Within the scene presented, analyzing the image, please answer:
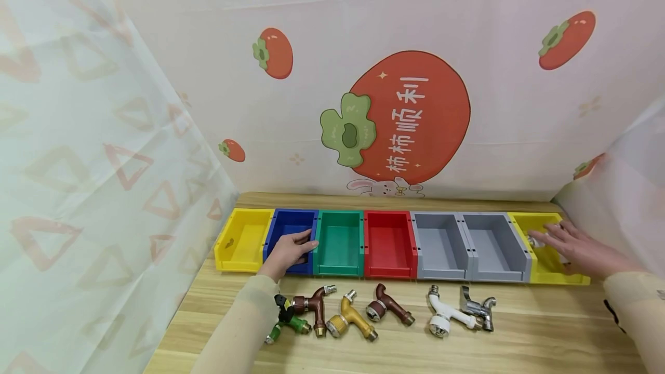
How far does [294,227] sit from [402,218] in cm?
31.0

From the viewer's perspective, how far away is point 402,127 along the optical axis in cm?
57.8

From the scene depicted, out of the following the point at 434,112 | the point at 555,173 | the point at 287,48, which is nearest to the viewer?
the point at 287,48

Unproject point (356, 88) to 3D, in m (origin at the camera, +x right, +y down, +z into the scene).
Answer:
(0.036, -0.228, 0.508)

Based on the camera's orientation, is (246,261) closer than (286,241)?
No

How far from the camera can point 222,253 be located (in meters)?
0.622

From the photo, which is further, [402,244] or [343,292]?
[402,244]

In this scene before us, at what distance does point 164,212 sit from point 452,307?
0.675 m

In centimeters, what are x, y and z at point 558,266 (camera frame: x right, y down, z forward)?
(53.3, 21.4, 59.4)

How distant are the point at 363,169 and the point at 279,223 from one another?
0.289m

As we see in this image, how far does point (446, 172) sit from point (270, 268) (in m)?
0.510

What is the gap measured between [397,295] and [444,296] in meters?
0.103

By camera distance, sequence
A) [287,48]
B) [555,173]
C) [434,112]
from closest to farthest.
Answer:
1. [287,48]
2. [434,112]
3. [555,173]

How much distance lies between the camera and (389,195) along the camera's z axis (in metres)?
0.776

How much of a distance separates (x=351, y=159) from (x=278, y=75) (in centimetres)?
28.9

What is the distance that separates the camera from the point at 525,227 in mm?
595

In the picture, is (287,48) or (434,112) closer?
(287,48)

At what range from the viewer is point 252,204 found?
0.790m

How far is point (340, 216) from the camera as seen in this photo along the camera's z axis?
0.671m

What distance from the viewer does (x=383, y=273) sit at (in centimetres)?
57.6

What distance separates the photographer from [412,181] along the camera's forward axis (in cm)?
70.1

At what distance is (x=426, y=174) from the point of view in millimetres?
671

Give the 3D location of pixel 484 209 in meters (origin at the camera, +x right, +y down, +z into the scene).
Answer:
(0.411, 0.070, 0.688)
